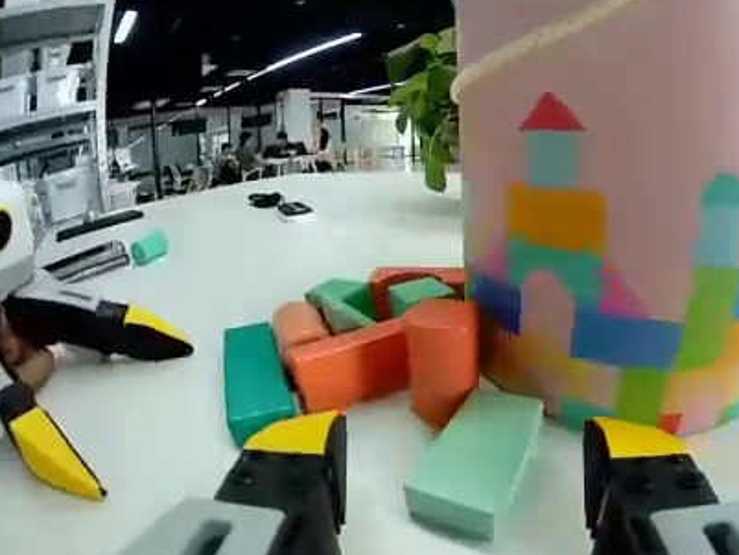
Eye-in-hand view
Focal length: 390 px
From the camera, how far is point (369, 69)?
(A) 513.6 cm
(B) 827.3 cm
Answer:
A
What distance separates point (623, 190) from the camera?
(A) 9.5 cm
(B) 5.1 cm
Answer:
A
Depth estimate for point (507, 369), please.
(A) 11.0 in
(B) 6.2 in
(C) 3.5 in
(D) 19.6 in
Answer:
B
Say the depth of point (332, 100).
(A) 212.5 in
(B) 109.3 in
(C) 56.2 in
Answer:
A
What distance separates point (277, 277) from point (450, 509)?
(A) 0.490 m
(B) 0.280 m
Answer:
B
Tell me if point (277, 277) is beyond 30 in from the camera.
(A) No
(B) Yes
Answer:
A
